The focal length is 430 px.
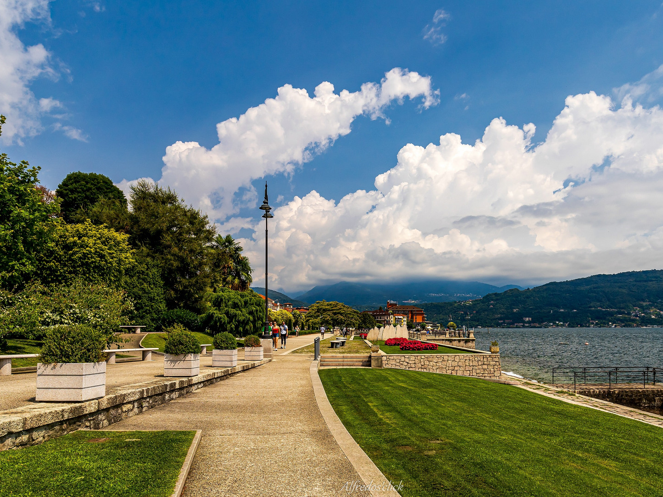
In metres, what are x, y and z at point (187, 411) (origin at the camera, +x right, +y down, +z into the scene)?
(-3.64, 4.19, 11.31)

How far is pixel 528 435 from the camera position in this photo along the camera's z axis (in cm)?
949

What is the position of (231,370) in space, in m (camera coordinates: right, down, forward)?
(-4.19, 5.25, 18.76)

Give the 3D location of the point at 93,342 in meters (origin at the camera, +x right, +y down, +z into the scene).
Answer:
(-4.97, 1.98, 9.52)

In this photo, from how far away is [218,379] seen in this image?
17.0 metres

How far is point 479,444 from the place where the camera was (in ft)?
27.8

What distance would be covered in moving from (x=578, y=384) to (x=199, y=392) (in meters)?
27.2

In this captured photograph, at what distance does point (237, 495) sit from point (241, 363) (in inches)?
670

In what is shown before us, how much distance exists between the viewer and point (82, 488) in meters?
5.53

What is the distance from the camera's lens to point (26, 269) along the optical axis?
23809 millimetres

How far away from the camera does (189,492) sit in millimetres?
5981

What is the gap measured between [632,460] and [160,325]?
142ft

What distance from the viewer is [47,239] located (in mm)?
24924

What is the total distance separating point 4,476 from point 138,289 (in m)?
40.3

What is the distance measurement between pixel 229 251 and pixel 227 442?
59512 millimetres

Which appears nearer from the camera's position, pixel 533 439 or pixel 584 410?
pixel 533 439

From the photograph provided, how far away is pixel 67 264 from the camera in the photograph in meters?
35.1

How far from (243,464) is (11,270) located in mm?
22275

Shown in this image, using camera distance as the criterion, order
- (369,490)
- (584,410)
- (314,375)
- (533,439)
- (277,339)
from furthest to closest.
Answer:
(277,339) → (314,375) → (584,410) → (533,439) → (369,490)

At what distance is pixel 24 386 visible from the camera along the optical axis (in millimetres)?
12572

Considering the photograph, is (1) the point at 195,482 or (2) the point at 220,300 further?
(2) the point at 220,300

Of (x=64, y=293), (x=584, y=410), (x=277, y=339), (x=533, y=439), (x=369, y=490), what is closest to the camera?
(x=369, y=490)

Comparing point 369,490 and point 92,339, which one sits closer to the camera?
point 369,490
